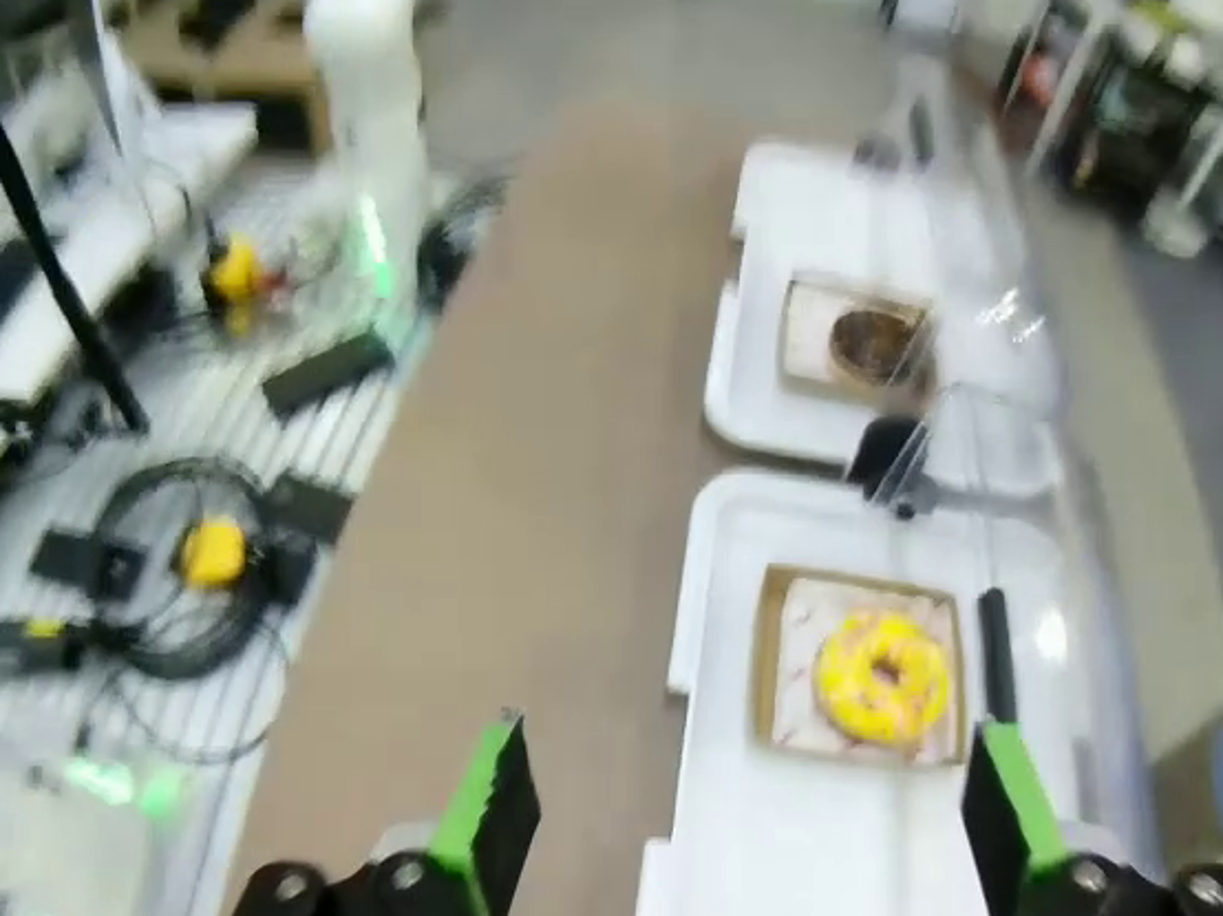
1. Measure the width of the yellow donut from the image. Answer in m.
roughly 0.093 m
